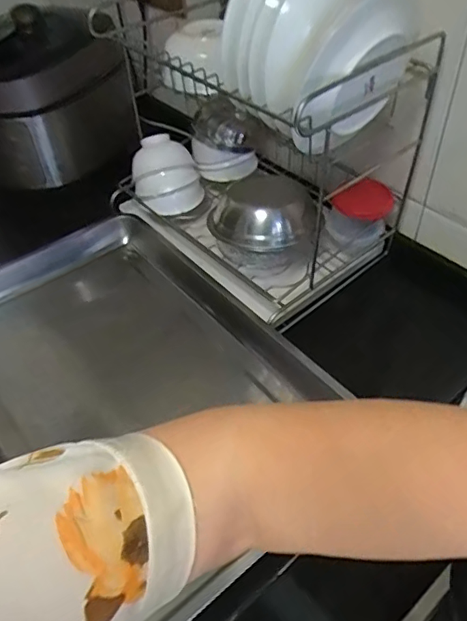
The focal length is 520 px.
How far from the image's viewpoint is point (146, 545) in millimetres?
204

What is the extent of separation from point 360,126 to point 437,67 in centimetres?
11.5

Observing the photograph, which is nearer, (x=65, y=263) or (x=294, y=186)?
(x=294, y=186)

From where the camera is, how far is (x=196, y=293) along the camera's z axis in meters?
0.93

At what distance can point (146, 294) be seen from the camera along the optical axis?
35.78 inches

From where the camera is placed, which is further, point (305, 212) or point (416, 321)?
point (416, 321)

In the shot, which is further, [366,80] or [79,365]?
[79,365]

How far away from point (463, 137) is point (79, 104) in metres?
0.64

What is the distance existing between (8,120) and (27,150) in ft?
0.24

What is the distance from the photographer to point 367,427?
228mm

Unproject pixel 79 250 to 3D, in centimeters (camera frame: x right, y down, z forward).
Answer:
(-25.0, -9.8, 84.6)

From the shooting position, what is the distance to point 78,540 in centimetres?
19.4

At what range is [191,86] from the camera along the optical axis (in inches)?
28.58

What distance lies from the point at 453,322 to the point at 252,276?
34.4 cm

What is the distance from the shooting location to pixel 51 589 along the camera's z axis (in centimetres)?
18.4

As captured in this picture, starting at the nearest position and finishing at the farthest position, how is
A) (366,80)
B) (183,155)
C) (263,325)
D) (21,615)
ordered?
1. (21,615)
2. (366,80)
3. (263,325)
4. (183,155)

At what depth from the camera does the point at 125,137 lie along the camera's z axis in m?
1.11

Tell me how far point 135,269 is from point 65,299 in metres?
0.13

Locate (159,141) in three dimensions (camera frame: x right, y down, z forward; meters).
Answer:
(-0.123, -0.279, 0.862)

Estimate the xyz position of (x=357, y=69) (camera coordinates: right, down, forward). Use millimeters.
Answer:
(132, -256, 556)

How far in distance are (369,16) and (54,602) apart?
0.56 meters

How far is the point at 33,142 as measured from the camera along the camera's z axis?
2.832ft

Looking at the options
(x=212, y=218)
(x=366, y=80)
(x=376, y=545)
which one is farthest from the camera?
(x=212, y=218)
